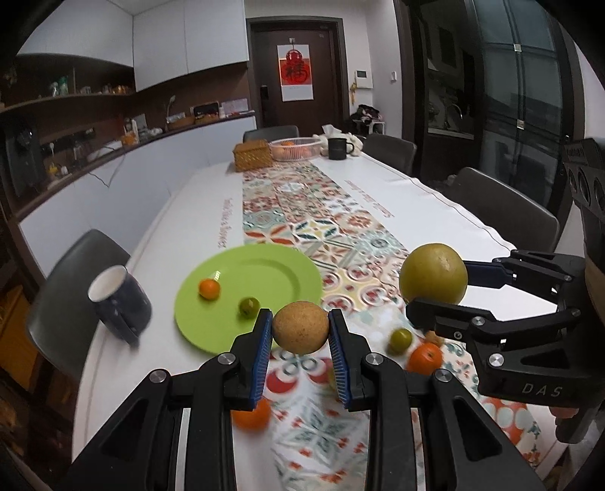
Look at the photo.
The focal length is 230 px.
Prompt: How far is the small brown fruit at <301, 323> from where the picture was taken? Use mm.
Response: About 108 mm.

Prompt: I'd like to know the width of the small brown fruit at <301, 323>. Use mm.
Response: Roughly 28 mm.

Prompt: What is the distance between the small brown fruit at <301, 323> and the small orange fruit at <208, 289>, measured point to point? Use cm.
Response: The distance is about 24.7 cm.

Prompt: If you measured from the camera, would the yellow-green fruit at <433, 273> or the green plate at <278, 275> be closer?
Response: It looks like the yellow-green fruit is nearer.

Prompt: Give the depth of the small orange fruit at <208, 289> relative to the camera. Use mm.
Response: About 316 mm from the camera.

